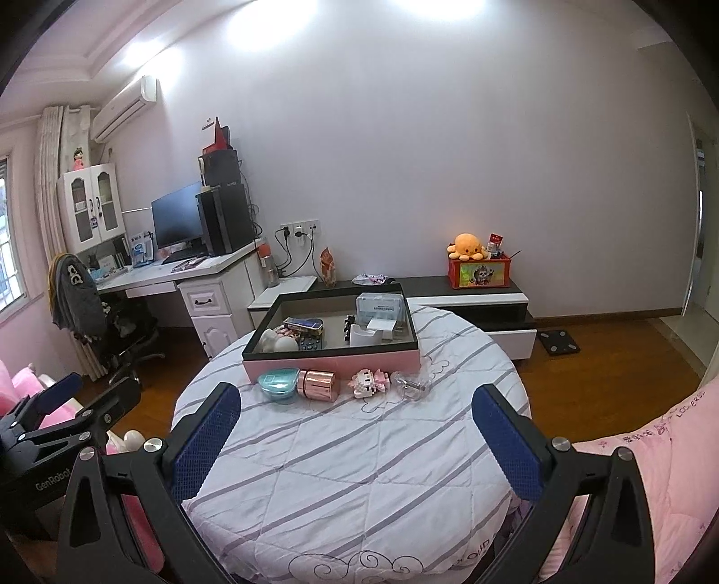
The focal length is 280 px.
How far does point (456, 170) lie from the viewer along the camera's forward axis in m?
1.33

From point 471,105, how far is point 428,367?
1.51 m

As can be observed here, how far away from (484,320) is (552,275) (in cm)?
72.5

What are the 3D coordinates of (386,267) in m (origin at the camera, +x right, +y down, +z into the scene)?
(0.195, -0.242, 1.648)

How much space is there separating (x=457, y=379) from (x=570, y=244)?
5.469ft

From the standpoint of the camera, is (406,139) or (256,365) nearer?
(256,365)

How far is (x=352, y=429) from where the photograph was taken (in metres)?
0.34

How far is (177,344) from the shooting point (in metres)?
2.03

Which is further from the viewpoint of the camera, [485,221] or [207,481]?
[485,221]

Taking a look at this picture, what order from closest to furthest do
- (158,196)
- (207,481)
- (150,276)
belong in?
(207,481)
(150,276)
(158,196)

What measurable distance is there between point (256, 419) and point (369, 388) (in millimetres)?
171

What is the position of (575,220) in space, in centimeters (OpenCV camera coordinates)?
(141.2, -55.6, 128.6)

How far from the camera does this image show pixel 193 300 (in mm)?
1291

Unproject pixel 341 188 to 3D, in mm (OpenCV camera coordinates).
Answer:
(-73, -681, 1474)

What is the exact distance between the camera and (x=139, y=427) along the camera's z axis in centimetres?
118.4

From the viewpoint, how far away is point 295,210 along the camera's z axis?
61.72 inches

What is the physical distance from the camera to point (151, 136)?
55.38 inches

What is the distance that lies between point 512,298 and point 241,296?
1.41 metres

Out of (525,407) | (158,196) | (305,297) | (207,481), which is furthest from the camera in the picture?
(158,196)

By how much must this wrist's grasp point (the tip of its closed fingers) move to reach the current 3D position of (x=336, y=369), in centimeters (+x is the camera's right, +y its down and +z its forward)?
(-2.9, 5.7, 29.0)

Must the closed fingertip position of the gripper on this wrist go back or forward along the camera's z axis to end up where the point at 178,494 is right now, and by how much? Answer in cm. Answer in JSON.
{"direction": "back", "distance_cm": 7.4}

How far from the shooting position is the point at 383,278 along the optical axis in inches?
63.15

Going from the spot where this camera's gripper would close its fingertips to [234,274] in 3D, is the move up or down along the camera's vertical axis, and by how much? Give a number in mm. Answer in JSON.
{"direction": "up", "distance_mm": 211}

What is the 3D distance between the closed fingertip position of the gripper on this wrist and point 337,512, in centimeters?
20.0

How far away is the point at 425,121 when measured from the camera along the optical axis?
4.036ft

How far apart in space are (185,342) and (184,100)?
194.7 cm
